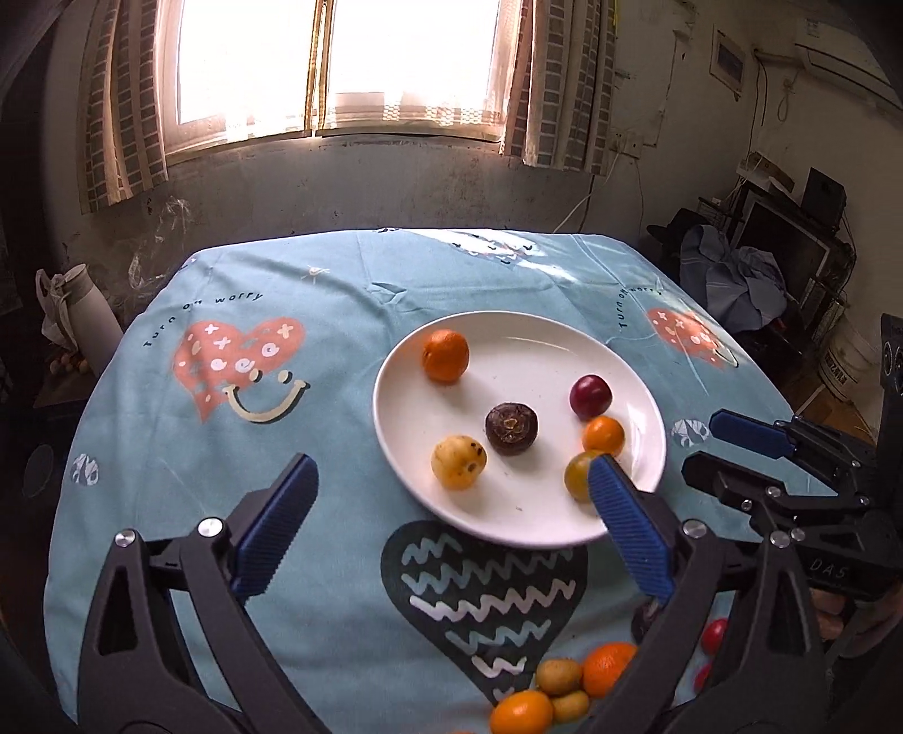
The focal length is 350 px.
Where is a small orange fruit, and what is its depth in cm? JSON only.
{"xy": [446, 353], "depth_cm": 30.7}
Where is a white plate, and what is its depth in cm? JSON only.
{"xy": [525, 358], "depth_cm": 35.6}
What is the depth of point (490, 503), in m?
0.234
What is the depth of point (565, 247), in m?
0.599
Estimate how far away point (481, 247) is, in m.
0.545
